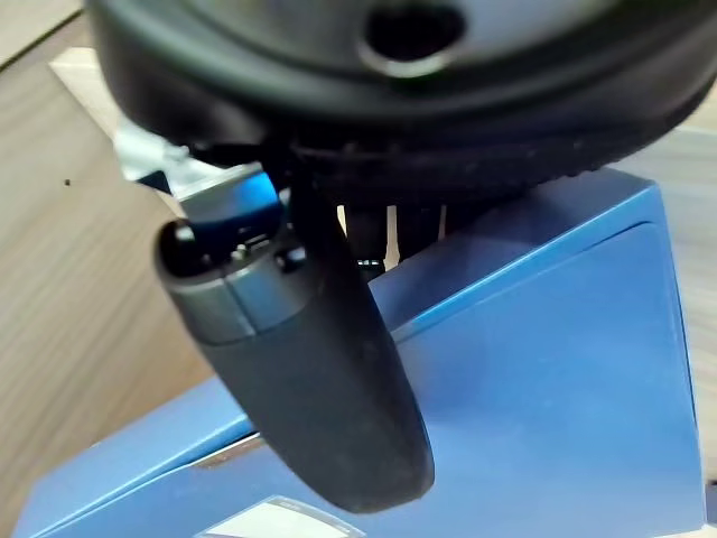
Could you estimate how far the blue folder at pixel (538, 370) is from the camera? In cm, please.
10.6 centimeters.
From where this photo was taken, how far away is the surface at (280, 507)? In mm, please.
116 millimeters.
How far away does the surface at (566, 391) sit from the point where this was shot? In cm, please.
11.2 centimeters.
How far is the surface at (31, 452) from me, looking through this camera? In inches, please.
10.2 inches.
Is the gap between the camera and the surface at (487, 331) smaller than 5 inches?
Yes.
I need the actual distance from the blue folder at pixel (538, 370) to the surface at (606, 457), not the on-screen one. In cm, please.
6.4 centimeters.
